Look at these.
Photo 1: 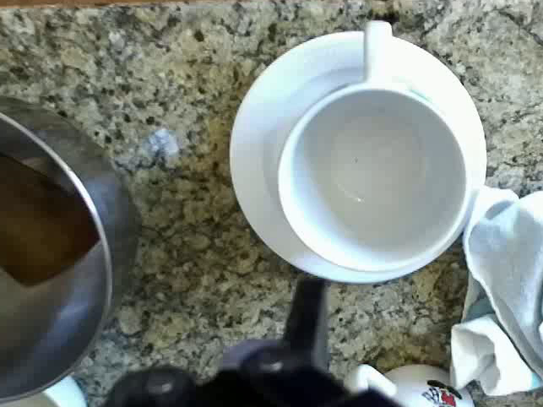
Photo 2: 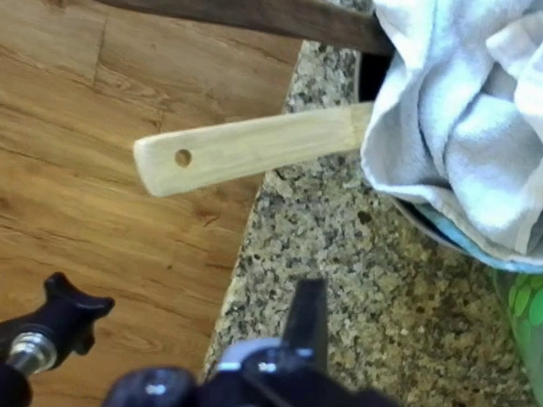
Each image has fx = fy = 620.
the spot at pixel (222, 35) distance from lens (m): 1.351
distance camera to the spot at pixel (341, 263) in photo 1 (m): 0.393
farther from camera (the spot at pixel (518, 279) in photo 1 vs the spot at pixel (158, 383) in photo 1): spot at pixel (518, 279) in photo 1
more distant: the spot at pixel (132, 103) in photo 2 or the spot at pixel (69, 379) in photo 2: spot at pixel (69, 379) in photo 2
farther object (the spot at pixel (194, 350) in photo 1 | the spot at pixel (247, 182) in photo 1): spot at pixel (194, 350) in photo 1
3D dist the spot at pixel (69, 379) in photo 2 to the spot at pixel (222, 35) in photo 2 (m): 0.987
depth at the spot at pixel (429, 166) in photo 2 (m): 0.328
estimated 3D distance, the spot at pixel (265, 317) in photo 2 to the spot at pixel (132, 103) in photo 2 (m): 1.003
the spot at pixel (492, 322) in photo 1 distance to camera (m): 0.455
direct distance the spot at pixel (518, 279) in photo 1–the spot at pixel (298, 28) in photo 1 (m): 0.241
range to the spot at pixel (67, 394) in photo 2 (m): 1.733
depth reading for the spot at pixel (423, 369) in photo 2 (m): 0.520
